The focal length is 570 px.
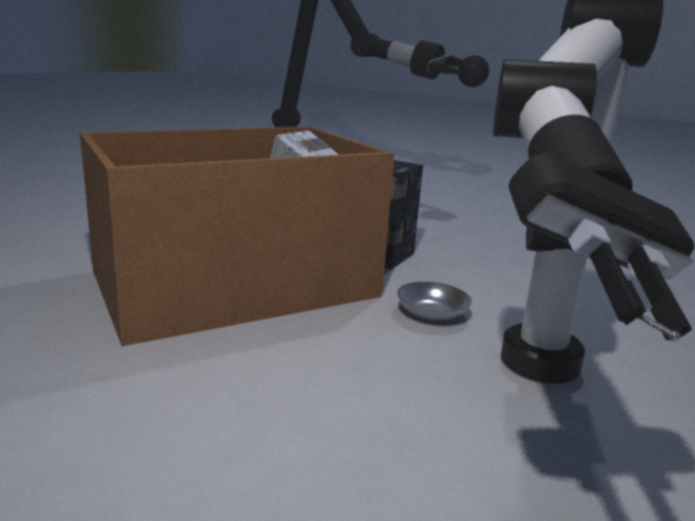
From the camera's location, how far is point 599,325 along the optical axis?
832 mm

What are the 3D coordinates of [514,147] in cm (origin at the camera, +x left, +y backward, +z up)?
(-67.1, -232.4, 45.8)

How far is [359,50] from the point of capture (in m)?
1.337

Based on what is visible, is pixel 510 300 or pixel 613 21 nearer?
pixel 613 21

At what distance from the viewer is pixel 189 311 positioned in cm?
72.0

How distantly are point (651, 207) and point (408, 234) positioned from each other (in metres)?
0.606

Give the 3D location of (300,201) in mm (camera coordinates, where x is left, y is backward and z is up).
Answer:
(63, -747, 77)

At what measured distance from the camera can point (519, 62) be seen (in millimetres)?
516

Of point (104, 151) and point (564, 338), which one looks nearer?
point (564, 338)

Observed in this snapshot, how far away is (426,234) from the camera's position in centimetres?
117.8

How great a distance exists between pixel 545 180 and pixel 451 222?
35.48 inches

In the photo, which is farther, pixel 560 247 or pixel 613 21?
pixel 560 247

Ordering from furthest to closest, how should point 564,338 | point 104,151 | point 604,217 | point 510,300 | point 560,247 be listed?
point 510,300 > point 104,151 > point 564,338 > point 560,247 > point 604,217

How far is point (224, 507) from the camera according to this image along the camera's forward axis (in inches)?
18.40

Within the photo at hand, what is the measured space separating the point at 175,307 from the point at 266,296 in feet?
0.402

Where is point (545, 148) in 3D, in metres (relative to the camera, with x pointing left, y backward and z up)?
(-0.156, -0.456, 0.089)

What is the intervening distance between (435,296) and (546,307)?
22.1 centimetres

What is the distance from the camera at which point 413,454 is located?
0.546 m

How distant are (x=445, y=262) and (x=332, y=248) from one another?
30.8 centimetres

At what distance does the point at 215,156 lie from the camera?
924 millimetres

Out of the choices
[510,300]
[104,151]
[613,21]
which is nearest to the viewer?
[613,21]

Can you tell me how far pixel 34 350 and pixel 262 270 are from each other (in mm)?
289

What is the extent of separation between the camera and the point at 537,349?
0.679 meters
